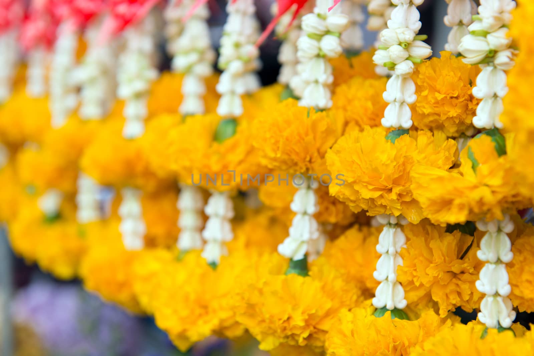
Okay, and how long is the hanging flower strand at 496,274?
Approximately 60 mm.
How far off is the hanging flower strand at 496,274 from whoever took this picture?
Close to 401 mm.
